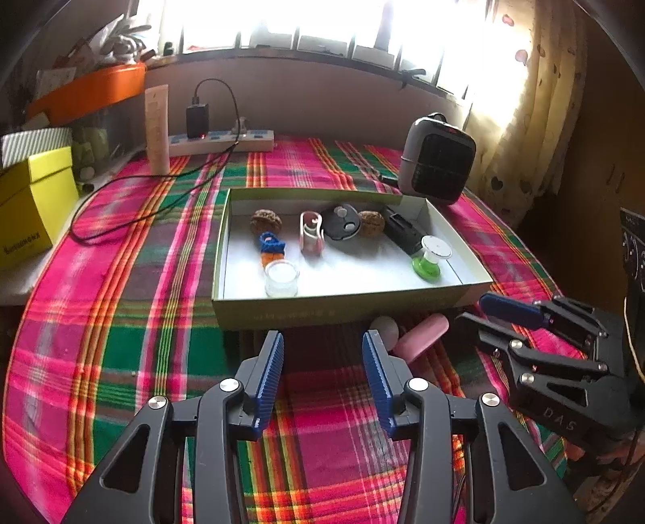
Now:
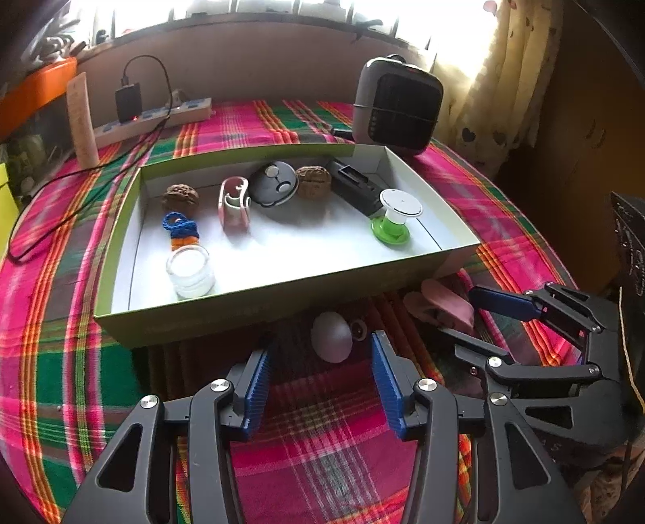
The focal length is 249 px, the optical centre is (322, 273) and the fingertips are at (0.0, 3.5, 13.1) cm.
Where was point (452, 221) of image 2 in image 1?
[473, 265]
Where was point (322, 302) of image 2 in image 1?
[375, 313]
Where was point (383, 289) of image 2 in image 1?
[418, 308]
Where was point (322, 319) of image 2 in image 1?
[378, 321]
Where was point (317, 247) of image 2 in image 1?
[372, 273]
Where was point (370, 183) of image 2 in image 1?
[413, 229]
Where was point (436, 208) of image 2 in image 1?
[462, 253]
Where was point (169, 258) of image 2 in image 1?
[266, 266]
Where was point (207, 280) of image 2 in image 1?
[294, 287]
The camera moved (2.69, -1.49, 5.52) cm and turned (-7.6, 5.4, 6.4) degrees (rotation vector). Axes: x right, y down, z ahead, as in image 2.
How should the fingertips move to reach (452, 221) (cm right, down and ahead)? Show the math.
Match in image 1: (473, 265)
Lens distortion: too large to triangulate
Estimated depth ≈ 17.8 cm
Right of the camera ≈ 10.5 cm
Down from the camera ≈ -4.2 cm
Offset = (right, down, depth) - fingertips = (10.5, -4.2, 17.8) - (0.0, 3.5, 13.1) = (10.5, -7.7, 4.7) cm
Between the fingers? no
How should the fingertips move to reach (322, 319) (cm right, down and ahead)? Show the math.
Match in image 1: (378, 321)
Lens distortion: too large to triangulate
Estimated depth ≈ 11.9 cm
Right of the camera = (x - centre x) * depth / focal length = (322 - 322) * 11.9 / 249 = 0.0 cm
Down from the camera = (y - centre y) * depth / focal length = (319 - 273) * 11.9 / 249 = 2.2 cm
Offset = (right, down, depth) - fingertips = (0.0, 2.2, 11.9) - (0.0, 3.5, 13.1) = (0.0, -1.3, -1.2) cm
Between the fingers? maybe
